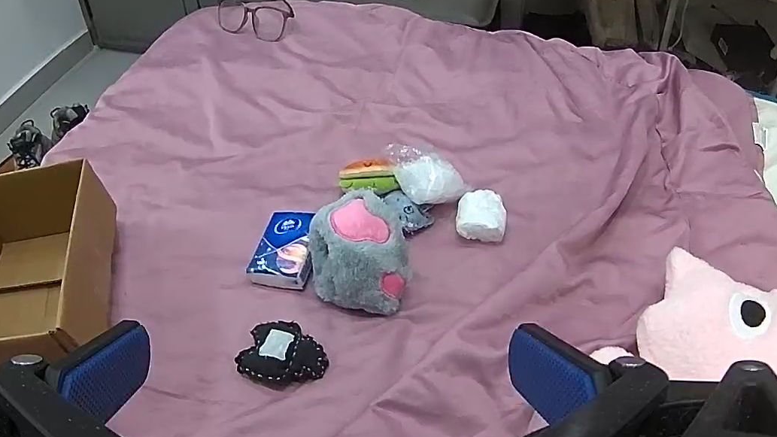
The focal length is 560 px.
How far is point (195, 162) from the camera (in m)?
0.634
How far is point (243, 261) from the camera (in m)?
0.522
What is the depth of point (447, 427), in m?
0.375
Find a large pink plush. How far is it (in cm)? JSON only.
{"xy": [709, 320], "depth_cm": 34.3}
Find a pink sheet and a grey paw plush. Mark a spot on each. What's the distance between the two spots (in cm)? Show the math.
Pink sheet: at (613, 161), depth ≈ 55.5 cm
Grey paw plush: at (358, 246), depth ≈ 42.4 cm
Gap in the image plane ≈ 29.7 cm
Depth gap = 55.5 − 42.4 = 13.1 cm
Straight-line distance = √(gap in the image plane² + depth gap²) = √(29.7² + 13.1²) = 32.5 cm
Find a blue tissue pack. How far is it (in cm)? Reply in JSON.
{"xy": [279, 263], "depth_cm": 48.5}
